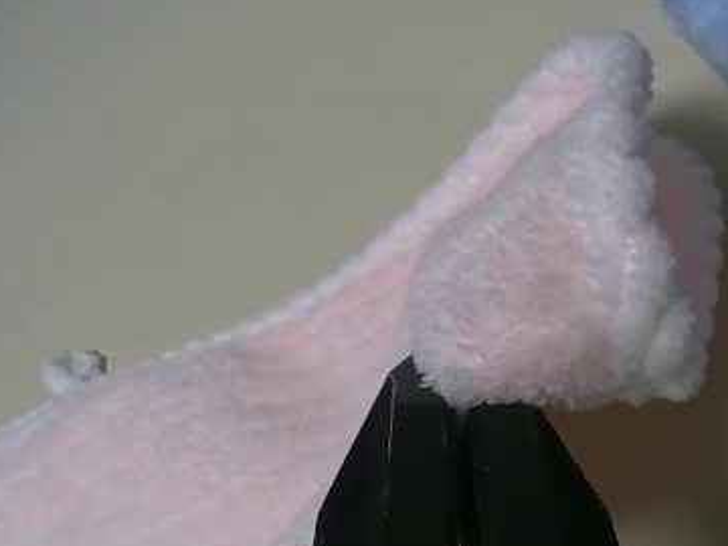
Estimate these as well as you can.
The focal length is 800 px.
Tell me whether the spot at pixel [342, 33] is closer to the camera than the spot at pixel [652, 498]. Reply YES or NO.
NO.
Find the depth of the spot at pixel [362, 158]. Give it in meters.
Roughly 0.271 metres.
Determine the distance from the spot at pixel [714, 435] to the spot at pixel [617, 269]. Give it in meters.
Roughly 0.060 metres.
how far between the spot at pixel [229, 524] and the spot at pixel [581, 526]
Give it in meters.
Roughly 0.119 metres.
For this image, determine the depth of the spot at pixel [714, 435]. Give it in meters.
Roughly 0.147 metres.
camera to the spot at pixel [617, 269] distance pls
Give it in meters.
Roughly 0.107 metres.
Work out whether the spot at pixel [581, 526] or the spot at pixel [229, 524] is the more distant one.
The spot at pixel [229, 524].
